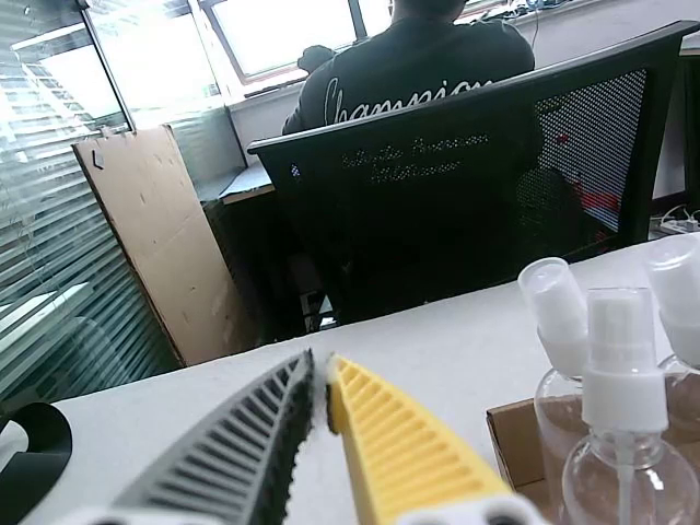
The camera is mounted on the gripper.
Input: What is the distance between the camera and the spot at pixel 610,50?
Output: 48.3 cm.
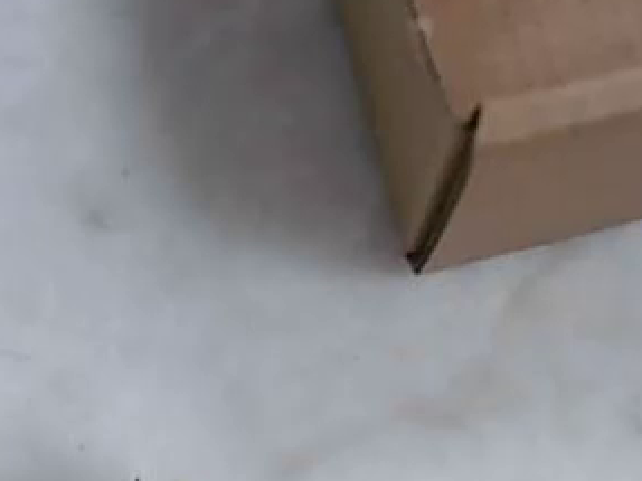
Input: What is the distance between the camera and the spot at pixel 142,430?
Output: 15.6 cm.
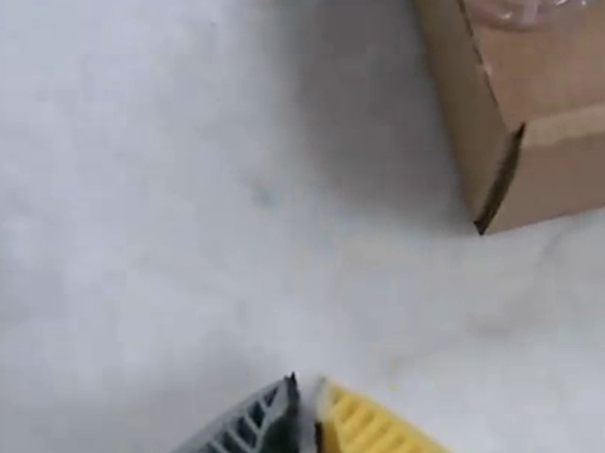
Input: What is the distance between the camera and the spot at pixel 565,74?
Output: 16.8 cm.
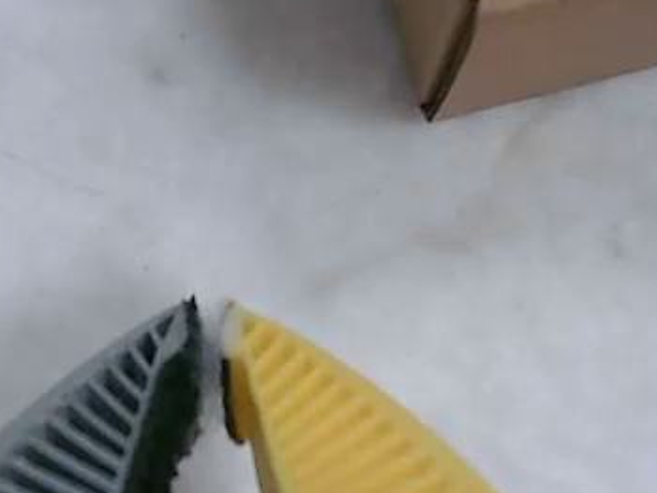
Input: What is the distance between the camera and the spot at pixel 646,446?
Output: 15.7 cm.
